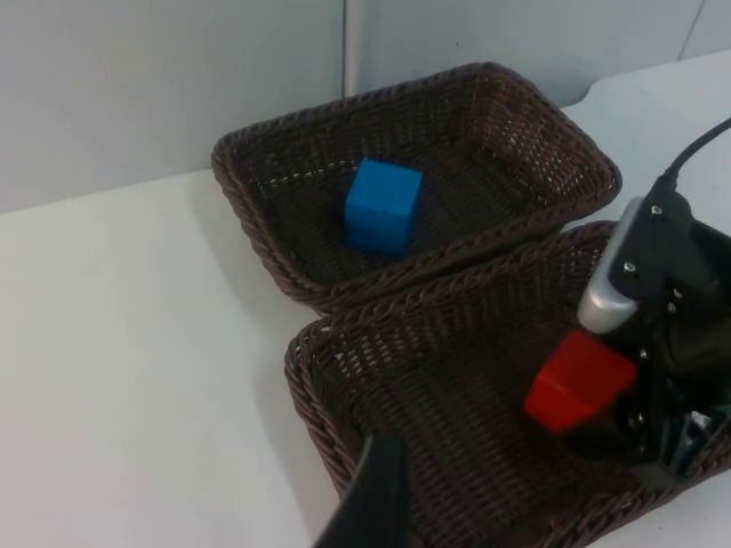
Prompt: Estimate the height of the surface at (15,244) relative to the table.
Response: Its height is 0.000 m.

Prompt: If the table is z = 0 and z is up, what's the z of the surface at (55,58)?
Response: It's 0.134 m up.

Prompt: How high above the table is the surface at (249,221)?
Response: It's 0.071 m up.

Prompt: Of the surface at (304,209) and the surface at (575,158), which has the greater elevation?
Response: It's the surface at (575,158).

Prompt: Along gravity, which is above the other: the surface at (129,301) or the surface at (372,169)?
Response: The surface at (372,169) is higher.

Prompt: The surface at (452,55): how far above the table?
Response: It's 0.069 m up.

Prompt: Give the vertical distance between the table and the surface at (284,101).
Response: Its height is 0.057 m.

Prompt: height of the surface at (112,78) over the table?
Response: Its height is 0.109 m.

